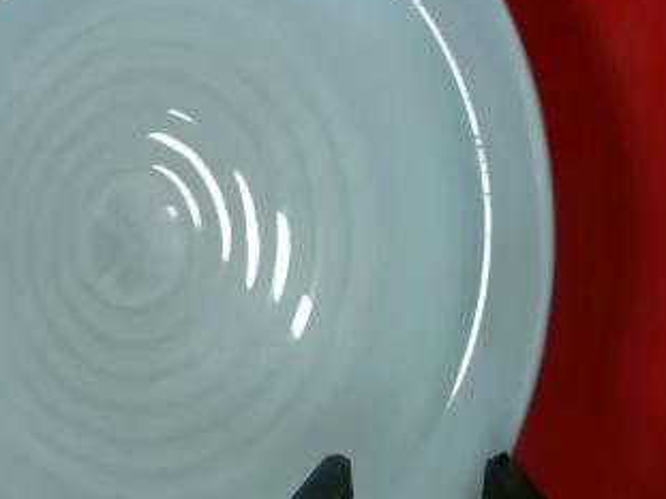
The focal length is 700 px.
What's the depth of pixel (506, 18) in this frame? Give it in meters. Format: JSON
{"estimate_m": 0.113}

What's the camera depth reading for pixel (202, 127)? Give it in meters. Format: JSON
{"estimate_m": 0.151}

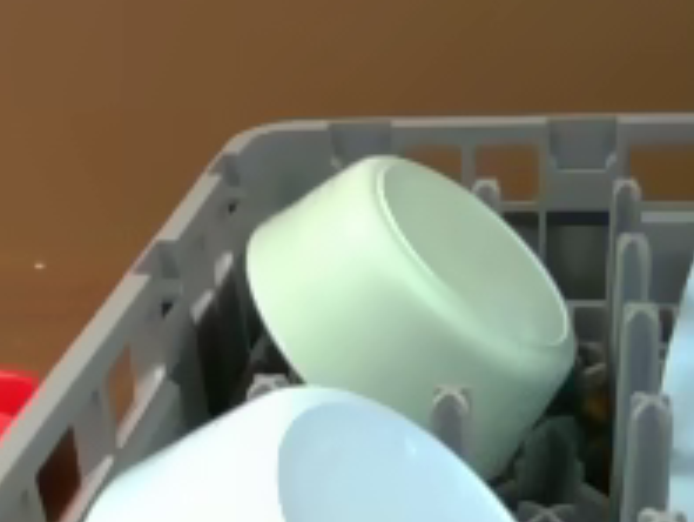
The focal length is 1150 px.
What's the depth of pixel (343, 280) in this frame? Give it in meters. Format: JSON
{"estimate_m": 0.355}

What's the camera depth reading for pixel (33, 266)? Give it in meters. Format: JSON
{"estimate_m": 0.637}

